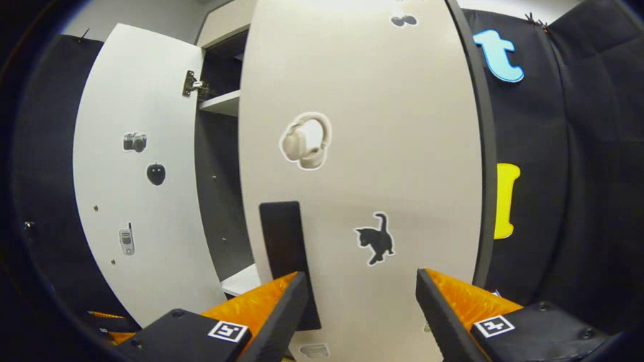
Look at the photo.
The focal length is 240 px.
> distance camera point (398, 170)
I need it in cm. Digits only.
22.6
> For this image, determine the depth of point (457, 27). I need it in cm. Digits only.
19.7
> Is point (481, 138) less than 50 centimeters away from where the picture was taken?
yep
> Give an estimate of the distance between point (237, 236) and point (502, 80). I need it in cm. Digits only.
99.9
